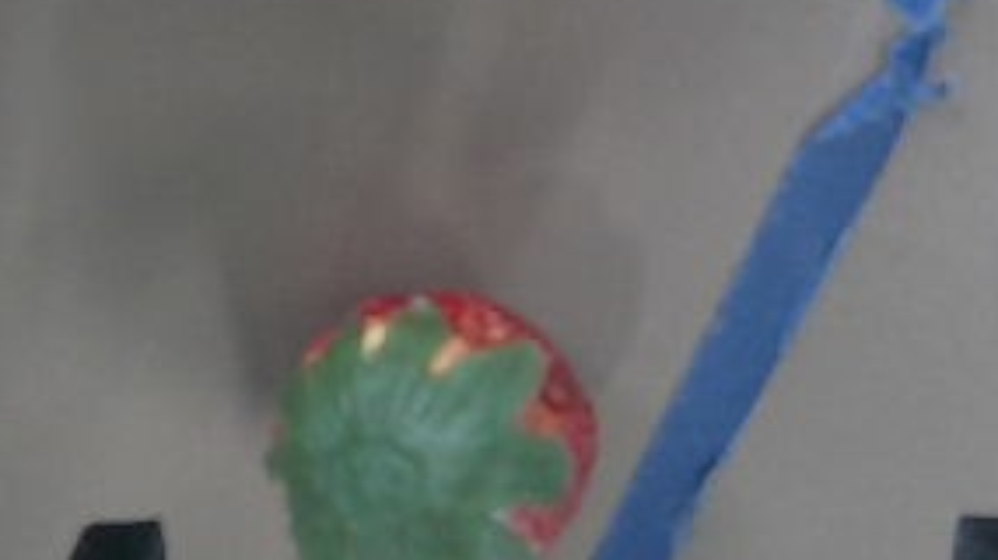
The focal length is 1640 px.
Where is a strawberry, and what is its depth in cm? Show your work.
Pixel: (432, 453)
Edge pixels: (288, 386), (564, 524)
Span in pixels = sqrt((564 - 288)^2 + (524 - 386)^2) = 309 px
True span ≈ 2.9 cm
Depth = focal length * true span / span in pixels = 1640 * 2.9 / 309 = 15.4 cm
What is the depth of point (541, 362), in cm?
15.4
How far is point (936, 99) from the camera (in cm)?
15.9
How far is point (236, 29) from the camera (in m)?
0.146
